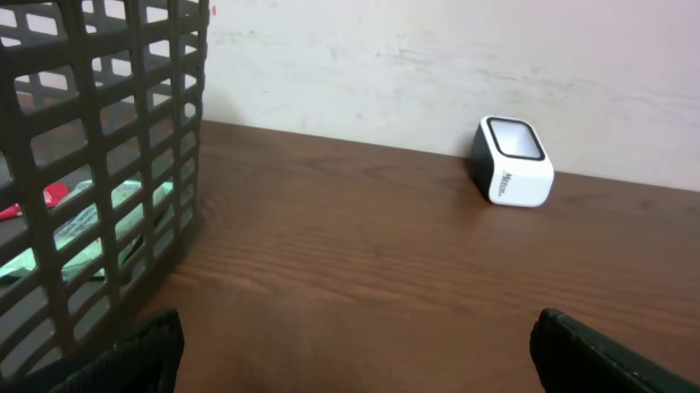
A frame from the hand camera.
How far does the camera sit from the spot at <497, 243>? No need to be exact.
43 cm.
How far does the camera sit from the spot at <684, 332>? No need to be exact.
35 cm.
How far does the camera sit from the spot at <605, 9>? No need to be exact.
51 cm.
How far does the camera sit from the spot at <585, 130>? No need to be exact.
61 cm.
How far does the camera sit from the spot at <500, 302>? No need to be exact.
34 cm.
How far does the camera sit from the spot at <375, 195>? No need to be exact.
48 cm.
